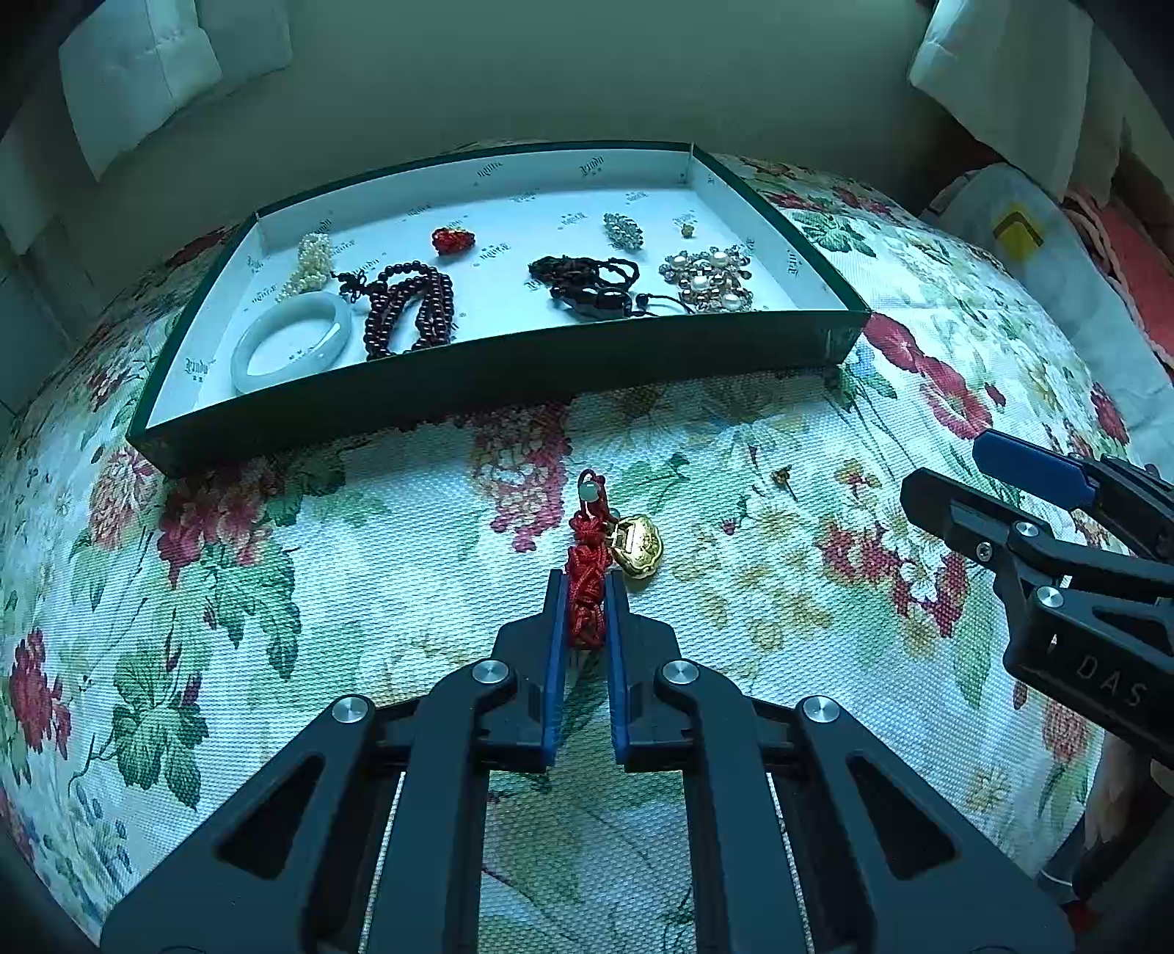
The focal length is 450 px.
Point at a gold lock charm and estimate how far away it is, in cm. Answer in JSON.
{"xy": [637, 544], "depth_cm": 13.5}
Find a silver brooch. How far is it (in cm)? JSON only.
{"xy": [622, 230], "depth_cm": 22.6}
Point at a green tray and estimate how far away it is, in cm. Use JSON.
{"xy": [514, 366], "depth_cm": 14.9}
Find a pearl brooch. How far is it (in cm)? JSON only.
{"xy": [709, 278], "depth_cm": 20.3}
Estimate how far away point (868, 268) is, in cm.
25.1
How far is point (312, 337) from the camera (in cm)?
18.8
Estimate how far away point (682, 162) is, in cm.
27.5
